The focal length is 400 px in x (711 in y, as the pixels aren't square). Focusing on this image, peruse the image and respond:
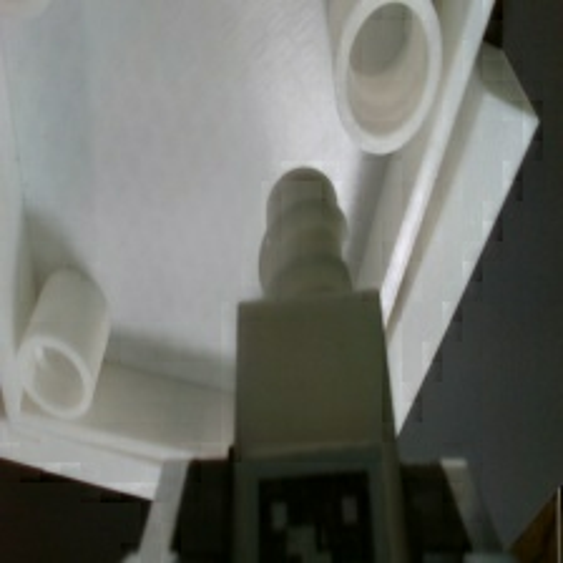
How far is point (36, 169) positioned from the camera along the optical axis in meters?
0.164

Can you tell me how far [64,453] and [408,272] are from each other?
173mm

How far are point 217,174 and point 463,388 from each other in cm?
15.3

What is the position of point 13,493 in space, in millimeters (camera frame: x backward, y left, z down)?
(-261, 179, 80)

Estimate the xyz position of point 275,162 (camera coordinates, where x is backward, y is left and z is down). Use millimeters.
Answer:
(-165, 4, -27)

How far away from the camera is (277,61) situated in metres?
0.149

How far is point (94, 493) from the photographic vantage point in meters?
0.261

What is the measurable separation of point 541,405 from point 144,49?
0.234 metres

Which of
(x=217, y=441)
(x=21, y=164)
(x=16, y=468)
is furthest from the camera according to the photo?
(x=16, y=468)

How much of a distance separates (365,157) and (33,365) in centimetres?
15.5

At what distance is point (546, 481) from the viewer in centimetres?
26.0

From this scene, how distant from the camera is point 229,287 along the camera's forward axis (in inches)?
7.40

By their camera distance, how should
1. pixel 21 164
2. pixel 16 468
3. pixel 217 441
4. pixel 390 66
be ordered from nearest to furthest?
pixel 390 66, pixel 21 164, pixel 217 441, pixel 16 468

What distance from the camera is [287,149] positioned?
0.162 m

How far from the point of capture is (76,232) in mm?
176

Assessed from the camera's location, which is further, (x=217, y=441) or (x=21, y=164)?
(x=217, y=441)

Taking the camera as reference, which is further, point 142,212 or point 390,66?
point 142,212

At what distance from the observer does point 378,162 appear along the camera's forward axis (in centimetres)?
16.3

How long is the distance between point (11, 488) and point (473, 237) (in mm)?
285

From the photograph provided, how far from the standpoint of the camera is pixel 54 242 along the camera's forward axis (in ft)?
0.585

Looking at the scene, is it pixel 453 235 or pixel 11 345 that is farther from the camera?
pixel 11 345

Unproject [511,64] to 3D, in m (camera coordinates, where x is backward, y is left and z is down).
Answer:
(-0.152, -0.086, -0.046)

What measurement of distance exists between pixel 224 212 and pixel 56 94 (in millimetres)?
69
